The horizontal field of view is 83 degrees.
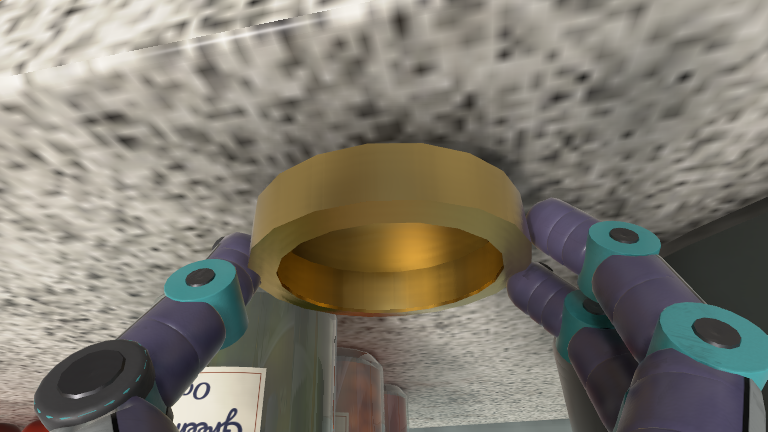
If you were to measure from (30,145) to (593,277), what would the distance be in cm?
13.4

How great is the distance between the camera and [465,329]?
246mm

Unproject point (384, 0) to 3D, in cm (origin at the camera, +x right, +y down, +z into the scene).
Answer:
(0.0, -4.0, 8.1)

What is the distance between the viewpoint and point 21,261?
15.9 centimetres

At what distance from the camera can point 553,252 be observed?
4.00 inches

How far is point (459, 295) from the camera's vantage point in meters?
0.14

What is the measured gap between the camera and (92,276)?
17.1 centimetres

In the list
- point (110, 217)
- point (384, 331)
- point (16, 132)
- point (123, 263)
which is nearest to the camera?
point (16, 132)

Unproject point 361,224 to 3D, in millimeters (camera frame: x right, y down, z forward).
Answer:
(-5, 2, 89)

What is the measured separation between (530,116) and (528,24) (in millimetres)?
26

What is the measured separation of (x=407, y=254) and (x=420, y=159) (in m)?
0.06

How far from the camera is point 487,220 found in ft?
0.30

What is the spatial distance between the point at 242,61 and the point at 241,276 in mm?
49

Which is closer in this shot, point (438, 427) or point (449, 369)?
point (449, 369)

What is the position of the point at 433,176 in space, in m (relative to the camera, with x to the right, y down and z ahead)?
(0.010, -0.008, 0.087)

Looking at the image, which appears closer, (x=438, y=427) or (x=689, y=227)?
(x=689, y=227)

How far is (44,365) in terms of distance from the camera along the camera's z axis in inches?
10.93

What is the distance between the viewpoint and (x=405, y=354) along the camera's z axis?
0.29 metres

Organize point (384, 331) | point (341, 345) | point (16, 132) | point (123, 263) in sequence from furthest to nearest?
point (341, 345), point (384, 331), point (123, 263), point (16, 132)

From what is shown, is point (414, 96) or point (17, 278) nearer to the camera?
point (414, 96)

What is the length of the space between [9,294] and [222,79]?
164 millimetres

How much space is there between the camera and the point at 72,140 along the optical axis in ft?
0.35

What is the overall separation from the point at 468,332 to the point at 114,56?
0.22m
